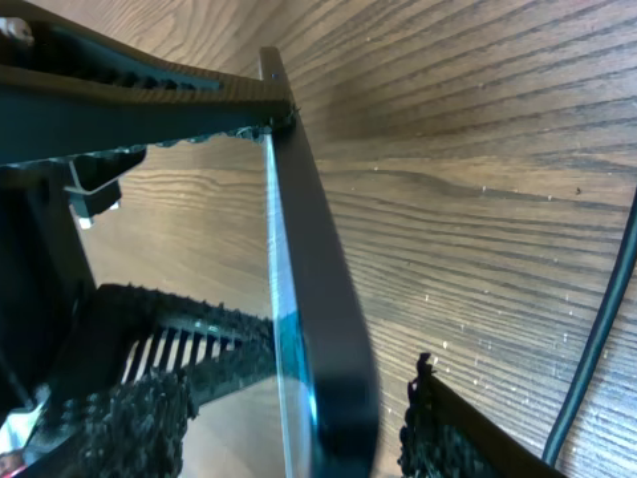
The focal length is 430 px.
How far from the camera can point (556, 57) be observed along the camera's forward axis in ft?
0.465

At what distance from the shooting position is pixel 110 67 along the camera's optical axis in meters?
0.099

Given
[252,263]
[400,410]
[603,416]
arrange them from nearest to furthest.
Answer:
1. [603,416]
2. [400,410]
3. [252,263]

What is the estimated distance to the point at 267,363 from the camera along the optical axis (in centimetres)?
13.4

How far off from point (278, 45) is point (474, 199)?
0.476ft

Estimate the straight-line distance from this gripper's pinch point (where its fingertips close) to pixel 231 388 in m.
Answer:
0.042

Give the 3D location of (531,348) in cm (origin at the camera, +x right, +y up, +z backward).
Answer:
(8.2, -4.2, -17.0)

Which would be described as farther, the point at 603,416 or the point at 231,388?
the point at 603,416

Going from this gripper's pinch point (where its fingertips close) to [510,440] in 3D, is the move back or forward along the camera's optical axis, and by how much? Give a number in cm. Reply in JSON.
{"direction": "back", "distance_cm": 2.9}

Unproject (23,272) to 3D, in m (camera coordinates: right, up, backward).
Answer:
(-0.087, -0.010, -0.122)

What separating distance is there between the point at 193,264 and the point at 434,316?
0.265 m

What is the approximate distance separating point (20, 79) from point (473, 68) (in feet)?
0.486

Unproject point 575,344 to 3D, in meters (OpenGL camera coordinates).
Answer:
(0.092, -0.038, -0.157)

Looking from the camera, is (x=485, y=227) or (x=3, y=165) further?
(x=485, y=227)

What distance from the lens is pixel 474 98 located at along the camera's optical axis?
16.5 centimetres

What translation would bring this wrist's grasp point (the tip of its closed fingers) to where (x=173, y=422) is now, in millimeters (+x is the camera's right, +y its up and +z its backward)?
(-25, -3, 9)

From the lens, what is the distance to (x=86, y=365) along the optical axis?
0.437 feet

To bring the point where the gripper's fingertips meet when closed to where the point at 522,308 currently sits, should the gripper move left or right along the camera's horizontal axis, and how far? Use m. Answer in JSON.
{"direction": "right", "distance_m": 0.083}

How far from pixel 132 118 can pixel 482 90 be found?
13.2 cm

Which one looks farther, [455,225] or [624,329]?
[455,225]

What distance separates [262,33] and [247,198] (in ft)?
0.353

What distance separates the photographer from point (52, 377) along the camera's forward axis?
0.129 meters

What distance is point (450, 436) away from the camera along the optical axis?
0.072 meters

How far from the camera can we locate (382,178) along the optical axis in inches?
8.17

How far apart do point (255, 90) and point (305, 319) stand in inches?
2.30

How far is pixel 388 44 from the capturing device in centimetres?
18.9

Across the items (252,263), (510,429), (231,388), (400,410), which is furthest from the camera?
(252,263)
